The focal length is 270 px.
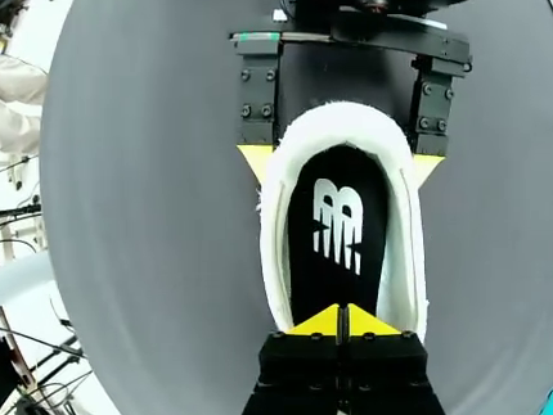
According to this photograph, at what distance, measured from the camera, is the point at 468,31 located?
0.16 m

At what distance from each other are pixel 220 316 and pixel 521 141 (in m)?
0.31

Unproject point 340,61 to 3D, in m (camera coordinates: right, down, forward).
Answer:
(0.043, -0.113, 0.182)

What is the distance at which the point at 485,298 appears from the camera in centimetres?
17.7

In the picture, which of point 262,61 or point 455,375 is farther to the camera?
point 455,375

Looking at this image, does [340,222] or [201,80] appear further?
[201,80]

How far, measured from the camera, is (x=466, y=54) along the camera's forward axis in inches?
3.88

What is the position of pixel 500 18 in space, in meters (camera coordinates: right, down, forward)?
(0.201, -0.192, 0.144)

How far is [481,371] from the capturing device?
18.3cm

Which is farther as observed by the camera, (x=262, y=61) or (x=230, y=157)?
(x=230, y=157)

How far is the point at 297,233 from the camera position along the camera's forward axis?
16.0 centimetres

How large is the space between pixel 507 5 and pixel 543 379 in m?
0.47

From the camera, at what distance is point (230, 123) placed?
0.665ft

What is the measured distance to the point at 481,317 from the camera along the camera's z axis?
179 millimetres

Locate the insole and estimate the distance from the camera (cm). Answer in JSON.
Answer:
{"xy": [338, 225], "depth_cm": 15.5}

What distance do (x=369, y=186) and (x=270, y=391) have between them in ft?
0.39

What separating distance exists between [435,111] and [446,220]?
0.312 ft

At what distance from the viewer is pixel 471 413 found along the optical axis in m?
0.19
